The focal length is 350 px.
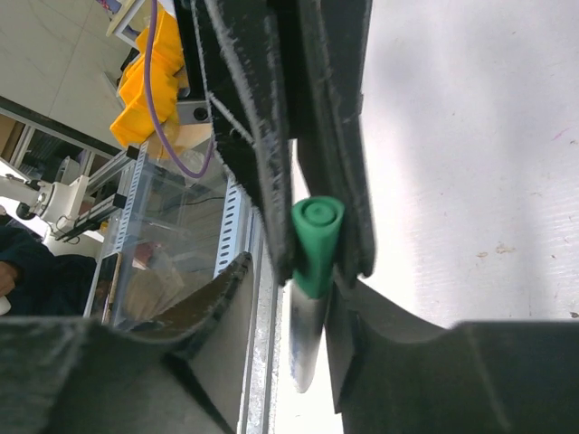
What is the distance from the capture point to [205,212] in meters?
0.540

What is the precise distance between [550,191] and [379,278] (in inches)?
5.23

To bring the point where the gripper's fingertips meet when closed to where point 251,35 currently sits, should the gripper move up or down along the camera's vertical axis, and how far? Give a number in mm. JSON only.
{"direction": "up", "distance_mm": 66}

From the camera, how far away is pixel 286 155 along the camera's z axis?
0.295 ft

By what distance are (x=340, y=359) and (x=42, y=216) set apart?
3.431 feet

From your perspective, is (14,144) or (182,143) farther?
(14,144)

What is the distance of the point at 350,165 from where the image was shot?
9.0 centimetres

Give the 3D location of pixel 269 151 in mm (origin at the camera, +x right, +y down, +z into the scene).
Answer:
(-5, -17, 89)

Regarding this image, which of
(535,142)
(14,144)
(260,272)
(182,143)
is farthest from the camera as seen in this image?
(14,144)

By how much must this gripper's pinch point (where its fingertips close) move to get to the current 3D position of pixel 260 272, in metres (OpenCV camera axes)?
(-0.033, 0.042, 0.245)

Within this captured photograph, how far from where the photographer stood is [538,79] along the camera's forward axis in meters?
0.253

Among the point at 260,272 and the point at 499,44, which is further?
the point at 260,272

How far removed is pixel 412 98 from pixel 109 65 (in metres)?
2.806

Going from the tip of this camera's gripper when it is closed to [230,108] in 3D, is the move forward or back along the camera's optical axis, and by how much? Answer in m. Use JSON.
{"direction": "back", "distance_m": 0.024}

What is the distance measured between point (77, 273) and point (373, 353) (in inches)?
43.86

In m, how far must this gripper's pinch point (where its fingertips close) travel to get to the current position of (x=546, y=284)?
0.170

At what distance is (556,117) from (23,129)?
9.536ft

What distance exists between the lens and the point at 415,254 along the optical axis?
0.900ft

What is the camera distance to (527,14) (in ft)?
0.898

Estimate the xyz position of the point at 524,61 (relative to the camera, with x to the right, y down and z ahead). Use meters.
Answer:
(0.177, -0.120, 0.264)

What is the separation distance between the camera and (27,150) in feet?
8.051

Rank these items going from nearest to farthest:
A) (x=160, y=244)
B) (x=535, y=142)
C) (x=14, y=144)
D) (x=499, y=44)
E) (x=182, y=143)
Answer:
(x=535, y=142) → (x=499, y=44) → (x=160, y=244) → (x=182, y=143) → (x=14, y=144)

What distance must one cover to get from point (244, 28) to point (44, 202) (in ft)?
3.433

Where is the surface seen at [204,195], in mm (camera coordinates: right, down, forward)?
(-138, -38, 560)

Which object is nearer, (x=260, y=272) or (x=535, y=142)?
(x=535, y=142)

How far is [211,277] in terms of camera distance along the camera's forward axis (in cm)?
46.9

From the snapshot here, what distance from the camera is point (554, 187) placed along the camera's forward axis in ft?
0.736
